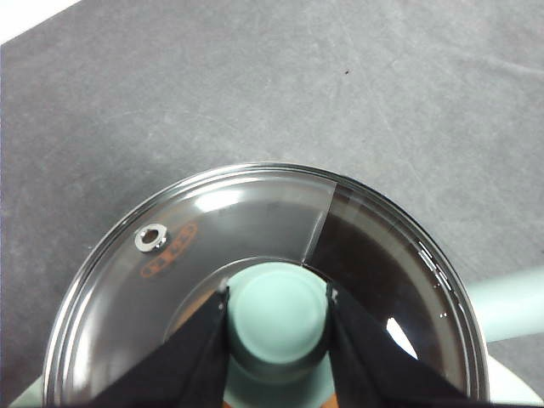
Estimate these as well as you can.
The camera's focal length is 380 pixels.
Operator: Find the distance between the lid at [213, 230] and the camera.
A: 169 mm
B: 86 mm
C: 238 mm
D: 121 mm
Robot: A
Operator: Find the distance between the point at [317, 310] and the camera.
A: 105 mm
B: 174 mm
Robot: A
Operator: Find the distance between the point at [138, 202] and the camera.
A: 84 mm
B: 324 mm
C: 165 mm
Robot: B
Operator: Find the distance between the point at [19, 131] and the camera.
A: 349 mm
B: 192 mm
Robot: A
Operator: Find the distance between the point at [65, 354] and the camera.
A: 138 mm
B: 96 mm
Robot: A
